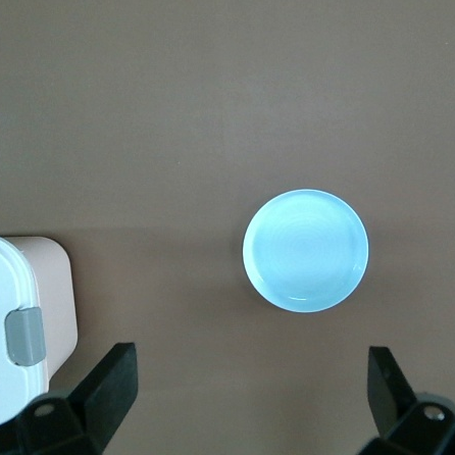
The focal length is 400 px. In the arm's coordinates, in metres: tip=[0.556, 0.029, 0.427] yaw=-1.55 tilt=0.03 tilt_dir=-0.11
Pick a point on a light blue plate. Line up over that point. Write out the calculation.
Light blue plate: pixel (305, 241)
Where the gripper would land: (270, 228)
Gap right in the picture ≈ 0.051 m
Gap up in the picture ≈ -0.021 m
Picture right, in the arm's axes = (cos(yaw), sin(yaw)) = (cos(-1.55), sin(-1.55)) = (0.021, -1.000)
Picture up, in the arm's axes = (-sin(yaw), cos(yaw)) = (1.000, 0.021)
Move = gap right × picture right + gap up × picture up = 0.051 × (0.021, -1.000) + (-0.021) × (1.000, 0.021) = (-0.020, -0.051) m
Goal = tip + move = (0.556, 0.029) + (-0.020, -0.051) = (0.536, -0.022) m
Distance to move = √((-0.020)² + (-0.051)²) = 0.055 m
Lined up already (within 0.02 m)? 0.055 ≥ 0.02, so no
